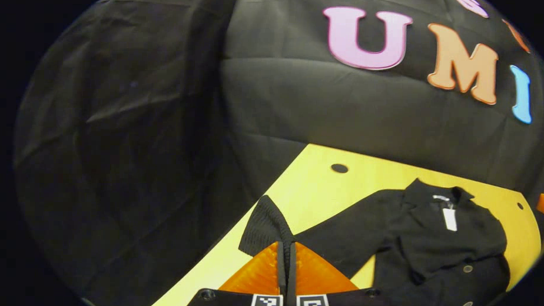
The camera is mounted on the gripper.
Pixel (x=410, y=135) further away than pixel (x=252, y=173)? Yes or no?
No
Who is nearer to the camera, pixel (x=234, y=255) or pixel (x=211, y=72)?
Pixel (x=234, y=255)
What's the distance from my viewpoint to pixel (x=355, y=143) (cm)?
~62.6 cm
Give me the depth of pixel (x=353, y=276). Use cm.
~19.4 cm
How far does pixel (x=243, y=123) lie from the point of view of this shot (cm)?
~79.7 cm
How far from pixel (x=355, y=143) is pixel (x=410, y=135) (cm)?
~21.3 cm
How far off is pixel (x=211, y=72) from pixel (x=234, y=255) (cm)?
~70.1 cm
What's the distance between pixel (x=243, y=123) and pixel (x=252, y=173) (cm)?
~28.0 cm
